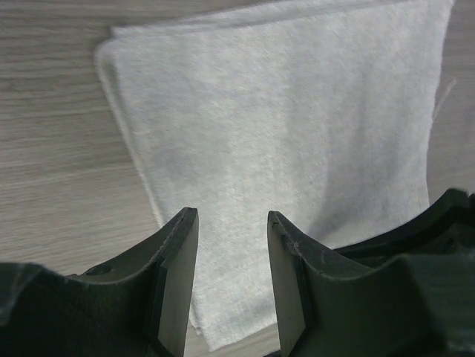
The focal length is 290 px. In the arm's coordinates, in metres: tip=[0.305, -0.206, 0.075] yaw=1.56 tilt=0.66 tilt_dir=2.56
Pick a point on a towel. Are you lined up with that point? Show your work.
Towel: pixel (291, 107)
Going straight down, the gripper lands at: (198, 179)
Error right in the picture ≈ 0.069 m
Error up in the picture ≈ 0.047 m
Picture right, in the arm's axes = (cos(yaw), sin(yaw)) = (cos(1.56), sin(1.56)) = (0.011, 1.000)
Picture up, in the arm's axes = (-sin(yaw), cos(yaw)) = (-1.000, 0.011)
Move = error right · picture right + error up · picture up = 0.069 · (0.011, 1.000) + 0.047 · (-1.000, 0.011) = (-0.046, 0.070) m
Target = tip + move = (0.305, -0.206) + (-0.046, 0.070) = (0.259, -0.136) m
Length of the move = √((-0.046)² + 0.070²) = 0.084 m
Lined up (within 0.02 m)? 0.084 ≥ 0.02, so no
